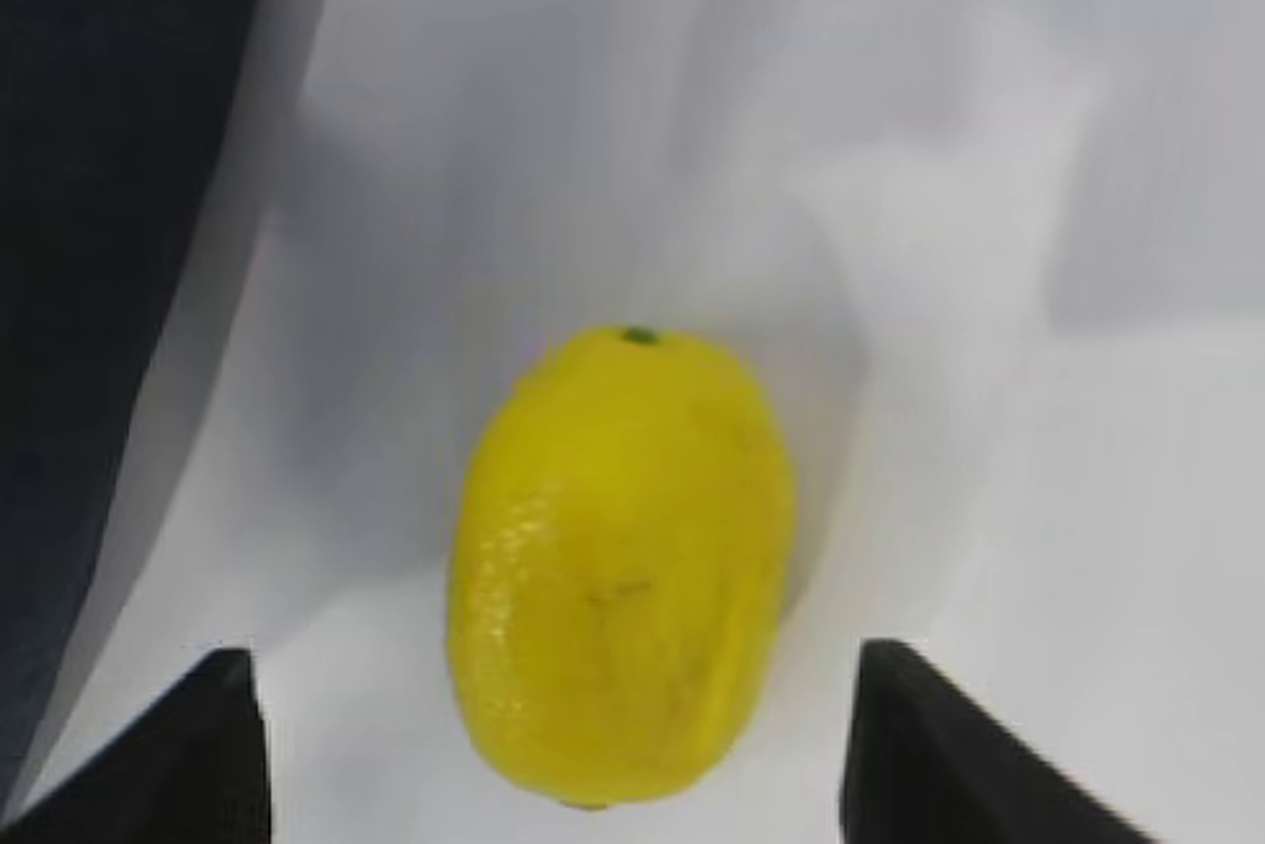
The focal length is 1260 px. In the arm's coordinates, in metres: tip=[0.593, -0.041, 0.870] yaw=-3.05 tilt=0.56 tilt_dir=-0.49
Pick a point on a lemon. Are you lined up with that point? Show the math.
Lemon: pixel (618, 571)
Spot straight below the gripper: (740, 601)
Gap right in the picture ≈ -0.014 m
Gap up in the picture ≈ 0.005 m
Picture right, in the arm's axes = (cos(yaw), sin(yaw)) = (cos(-3.05), sin(-3.05)) = (-0.996, -0.091)
Picture up, in the arm's axes = (-sin(yaw), cos(yaw)) = (0.091, -0.996)
Move = gap right · picture right + gap up · picture up = -0.014 · (-0.996, -0.091) + 0.005 · (0.091, -0.996) = (0.014, -0.004) m
Goal = tip + move = (0.593, -0.041) + (0.014, -0.004) = (0.607, -0.045) m
Distance to move = √(0.014² + (-0.004)²) = 0.015 m
Lined up (within 0.02 m)? 0.015 < 0.02, so yes
